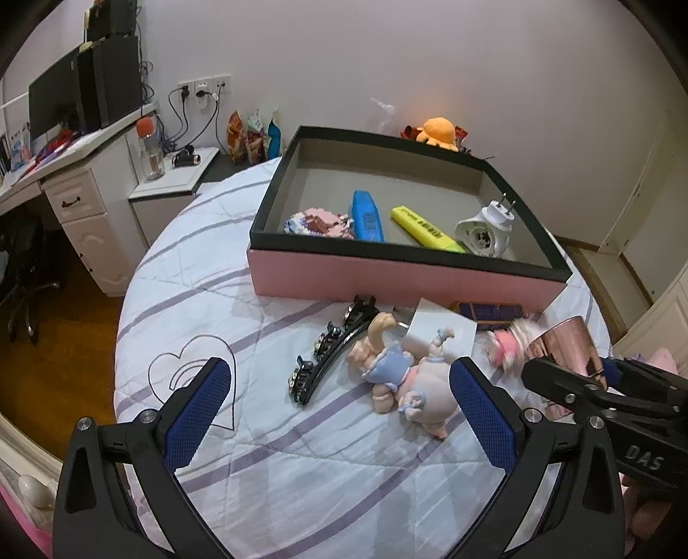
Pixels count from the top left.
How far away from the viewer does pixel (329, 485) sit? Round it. Approx. 12 cm.
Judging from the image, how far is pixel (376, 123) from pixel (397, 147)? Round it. Approx. 79 cm.
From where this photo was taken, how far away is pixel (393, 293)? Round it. Approx. 20 cm.
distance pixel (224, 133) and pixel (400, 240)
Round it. Approx. 113 cm.
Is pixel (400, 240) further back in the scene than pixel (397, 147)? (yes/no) No.
